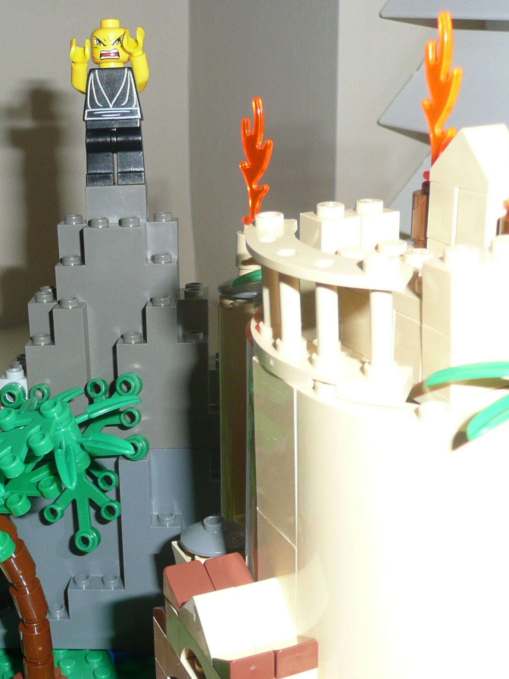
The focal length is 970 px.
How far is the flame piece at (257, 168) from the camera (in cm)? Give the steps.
Opposite edges: (257, 96), (252, 222)
Actual size ≈ 2.9 cm
Size in the image = √((257 - 252)² + (222 - 96)²) = 126 px
Distance from the camera = focal length · actual size / size in the image = 970 · 2.9 / 126 = 22.3 cm
